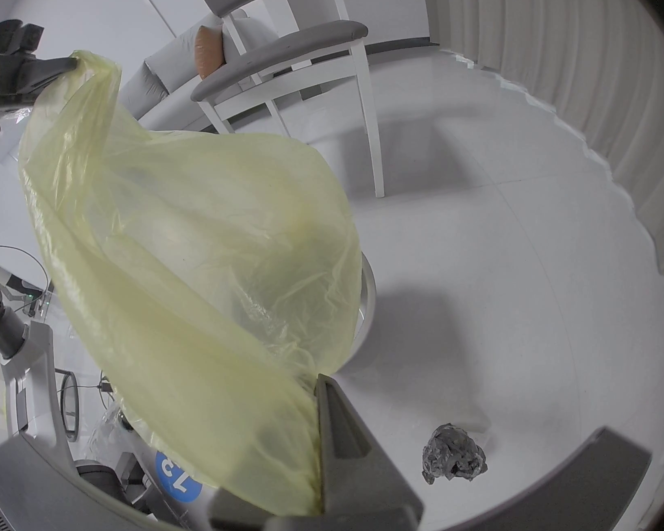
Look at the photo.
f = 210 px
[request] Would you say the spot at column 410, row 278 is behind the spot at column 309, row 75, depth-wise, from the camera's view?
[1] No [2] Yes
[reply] 2
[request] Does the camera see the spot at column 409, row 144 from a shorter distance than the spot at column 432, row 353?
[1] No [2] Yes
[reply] 1
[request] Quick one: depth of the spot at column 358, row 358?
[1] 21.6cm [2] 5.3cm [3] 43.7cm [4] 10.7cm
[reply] 3
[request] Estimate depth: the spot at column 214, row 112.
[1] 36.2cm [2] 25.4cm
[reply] 1
